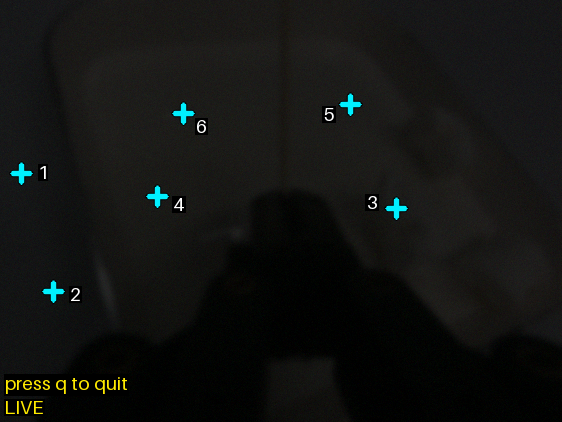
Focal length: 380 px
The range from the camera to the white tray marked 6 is 13.7 cm.
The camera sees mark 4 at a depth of 11.7 cm.
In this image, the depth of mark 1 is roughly 10.8 cm.
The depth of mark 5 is 16.7 cm.
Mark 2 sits 9.5 cm from the camera.
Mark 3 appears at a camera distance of 11.8 cm.
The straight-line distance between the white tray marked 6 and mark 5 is 7.3 cm.
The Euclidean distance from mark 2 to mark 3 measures 9.9 cm.
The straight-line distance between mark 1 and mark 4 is 4.0 cm.
